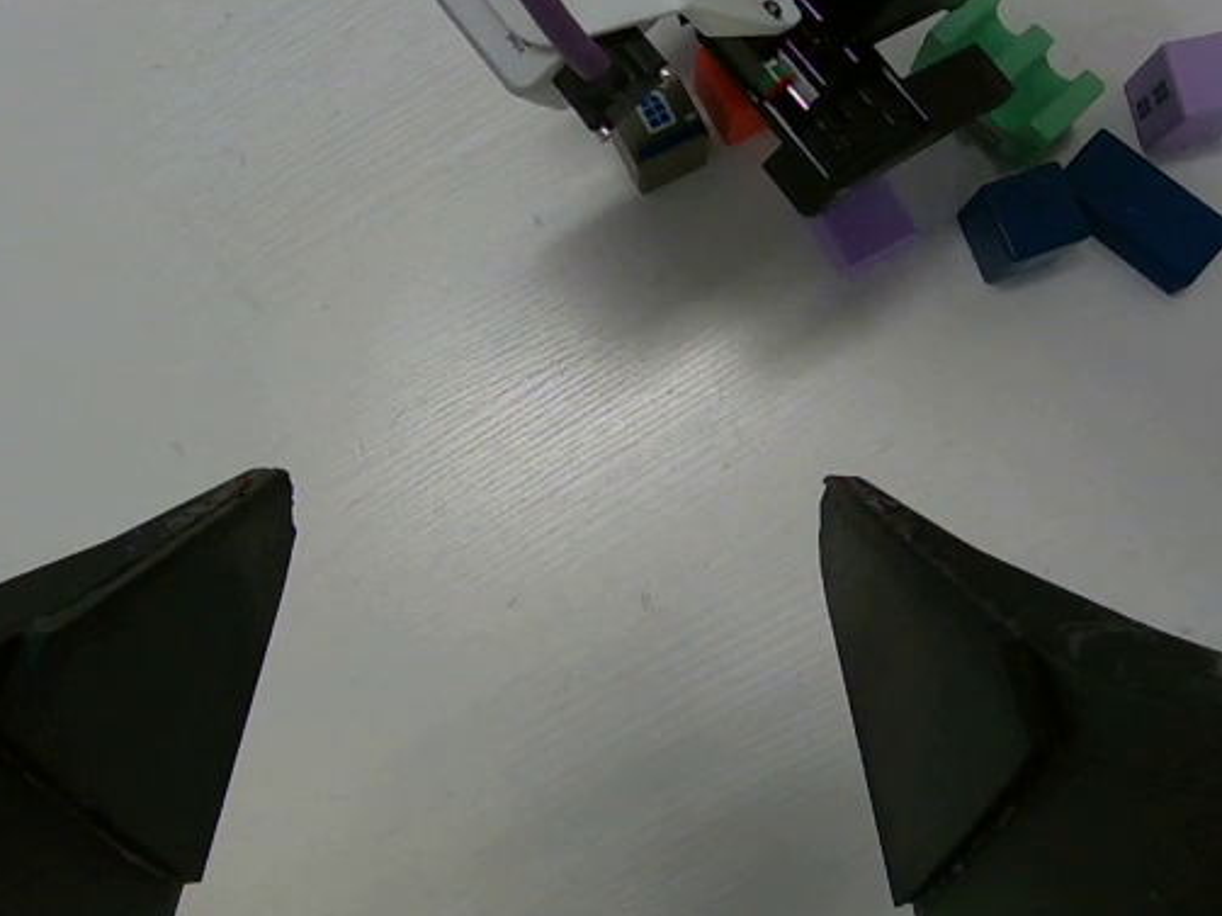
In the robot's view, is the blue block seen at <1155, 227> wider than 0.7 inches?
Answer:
Yes.
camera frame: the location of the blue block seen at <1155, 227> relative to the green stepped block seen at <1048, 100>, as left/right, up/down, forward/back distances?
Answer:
Right 1.5 inches; down 1.8 inches; back 0.1 inches.
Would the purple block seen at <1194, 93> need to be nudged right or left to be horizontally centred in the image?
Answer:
Left.
